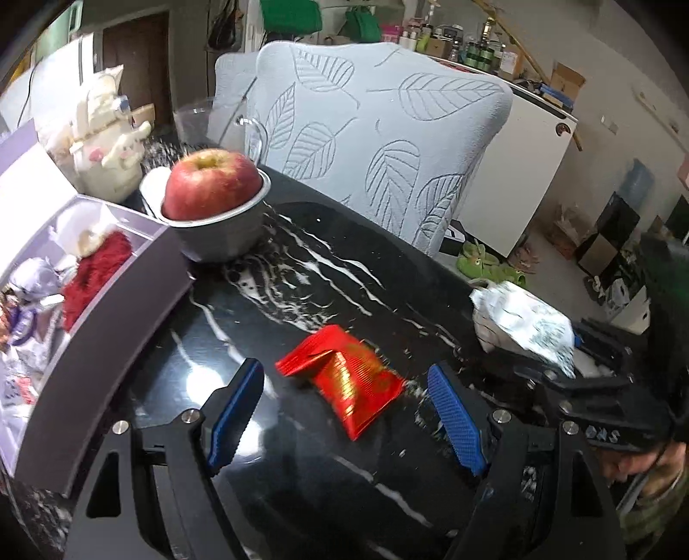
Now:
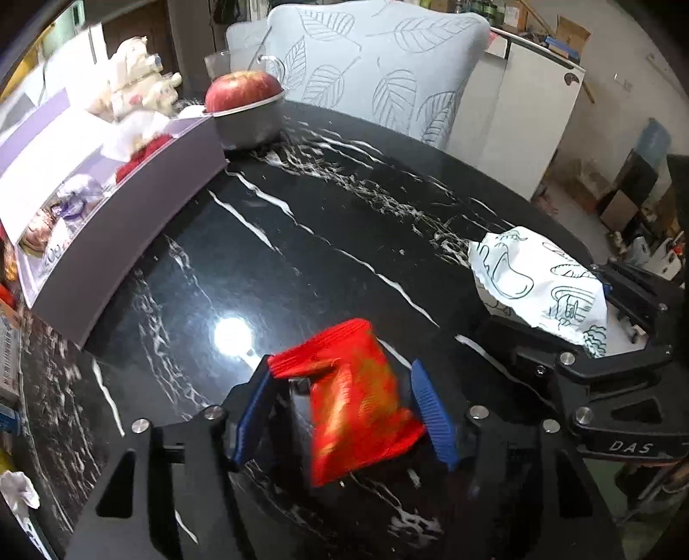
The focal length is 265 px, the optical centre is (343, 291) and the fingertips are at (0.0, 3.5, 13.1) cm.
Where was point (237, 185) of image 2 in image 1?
[205, 327]
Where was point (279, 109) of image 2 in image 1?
[257, 206]
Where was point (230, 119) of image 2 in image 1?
[192, 231]
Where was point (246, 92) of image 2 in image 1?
[213, 195]
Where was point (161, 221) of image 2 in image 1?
[122, 366]
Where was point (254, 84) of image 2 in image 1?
[223, 183]
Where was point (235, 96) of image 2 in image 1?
[198, 200]
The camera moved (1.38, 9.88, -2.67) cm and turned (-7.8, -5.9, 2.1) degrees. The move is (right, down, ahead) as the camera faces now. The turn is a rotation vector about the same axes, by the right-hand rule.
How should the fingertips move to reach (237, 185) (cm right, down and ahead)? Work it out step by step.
In image 1: (205, 327)
Lens distortion: too large to triangulate
Depth by eye: about 20.4 cm
Right of the camera: about -9.2 cm
Down from the camera: about -9.2 cm
Offset = (right, down, depth) - fingertips = (-9.2, -9.2, 20.4) - (0.0, 3.5, 13.1) = (-9.2, -12.7, 7.3) cm
Would closing now pinch that exact spot? no
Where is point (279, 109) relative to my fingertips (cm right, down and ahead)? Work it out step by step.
In image 1: (257, 206)
Lens distortion: too large to triangulate
Depth by eye: about 21.5 cm
Right of the camera: about -6.4 cm
Down from the camera: about -18.3 cm
Offset = (right, down, depth) - fingertips = (-6.4, -18.3, 21.5) - (0.0, 3.5, 13.1) = (-6.4, -21.8, 8.4) cm
Would closing now pinch that exact spot? no
